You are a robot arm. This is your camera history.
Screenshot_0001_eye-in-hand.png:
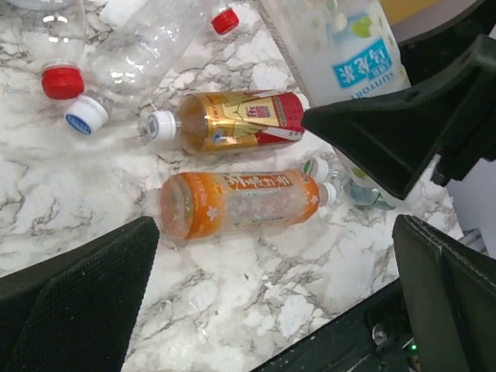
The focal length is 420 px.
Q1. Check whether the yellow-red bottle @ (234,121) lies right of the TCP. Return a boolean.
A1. false

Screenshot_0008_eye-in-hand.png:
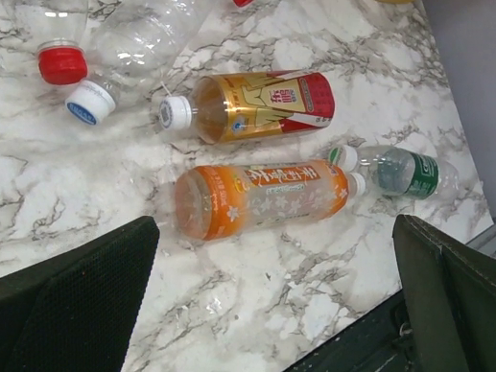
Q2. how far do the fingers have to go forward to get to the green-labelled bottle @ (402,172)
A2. around 25.4 centimeters

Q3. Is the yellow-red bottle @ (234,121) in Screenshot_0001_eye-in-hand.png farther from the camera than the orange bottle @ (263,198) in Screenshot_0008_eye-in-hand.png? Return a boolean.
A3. true

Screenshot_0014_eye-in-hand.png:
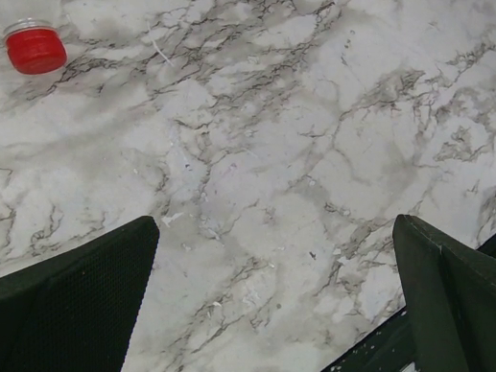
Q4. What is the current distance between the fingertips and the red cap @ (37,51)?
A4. around 20.7 centimeters

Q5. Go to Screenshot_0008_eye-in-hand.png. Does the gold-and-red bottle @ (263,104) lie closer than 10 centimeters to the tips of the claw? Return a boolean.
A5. false

